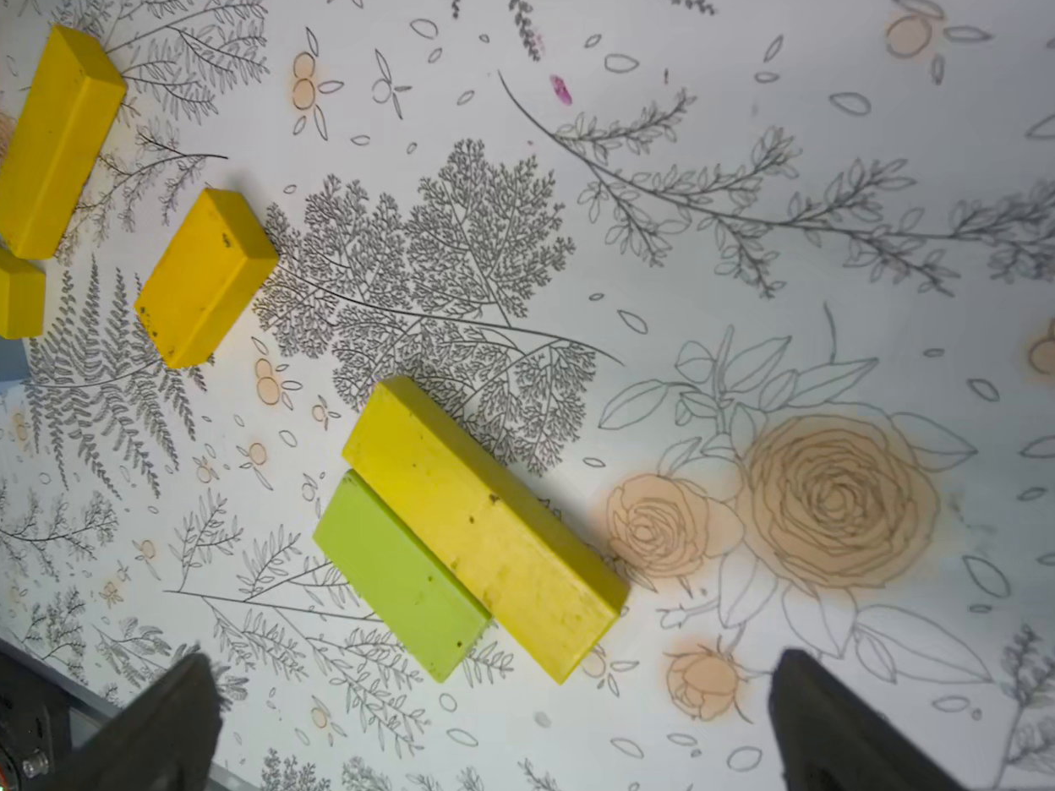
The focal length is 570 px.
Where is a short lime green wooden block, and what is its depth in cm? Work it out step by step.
Pixel: (419, 599)
Edges: (329, 504), (467, 652)
Apparent size = sqrt((467 - 329)^2 + (652 - 504)^2) = 202 px
Actual size ≈ 5.8 cm
Distance = focal length * actual size / apparent size = 570 * 5.8 / 202 = 16.4 cm
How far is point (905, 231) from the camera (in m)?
0.117
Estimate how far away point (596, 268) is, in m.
0.146
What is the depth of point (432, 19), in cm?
15.9
